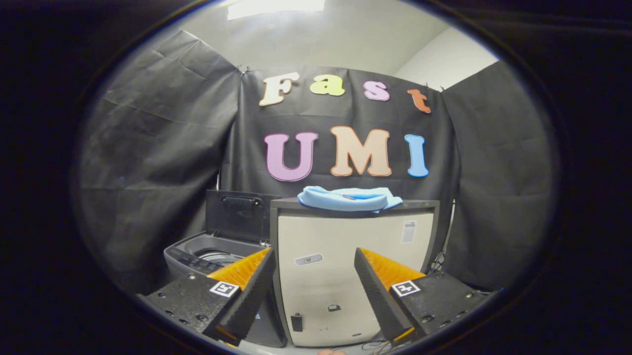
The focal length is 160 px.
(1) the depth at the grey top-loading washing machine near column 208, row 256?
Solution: Maybe 48.1 cm.
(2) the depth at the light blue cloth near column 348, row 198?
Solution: Maybe 28.0 cm.
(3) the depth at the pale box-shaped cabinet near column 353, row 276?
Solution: Maybe 30.3 cm.
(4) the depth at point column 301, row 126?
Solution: Maybe 83.7 cm.
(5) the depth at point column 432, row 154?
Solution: Maybe 83.8 cm.
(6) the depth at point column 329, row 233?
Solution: Maybe 30.4 cm.
